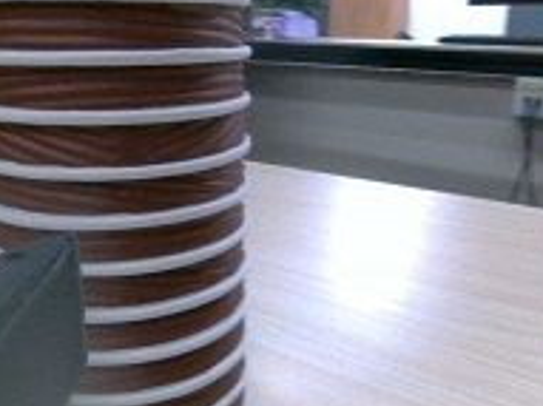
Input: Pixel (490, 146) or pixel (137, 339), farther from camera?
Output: Pixel (490, 146)
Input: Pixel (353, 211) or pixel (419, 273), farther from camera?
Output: Pixel (353, 211)
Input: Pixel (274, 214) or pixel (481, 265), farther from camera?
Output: Pixel (274, 214)
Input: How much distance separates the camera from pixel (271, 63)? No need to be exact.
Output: 169 centimeters
